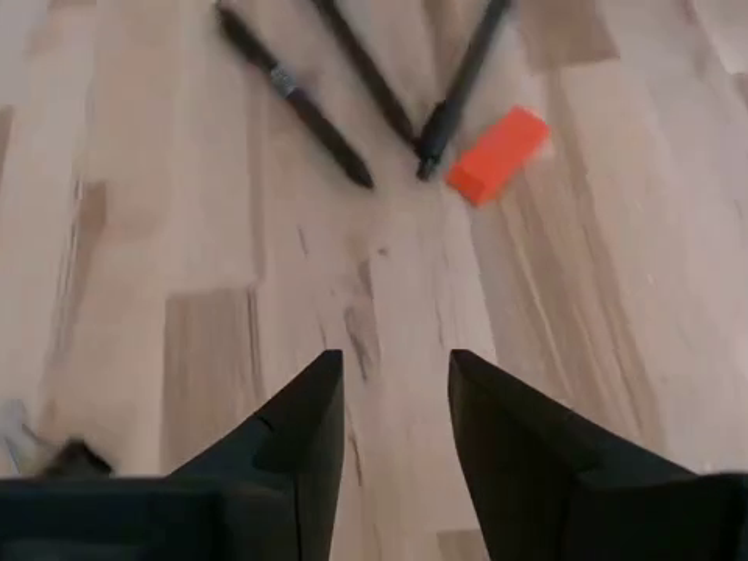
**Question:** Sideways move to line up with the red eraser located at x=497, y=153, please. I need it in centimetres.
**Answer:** right: 5.0

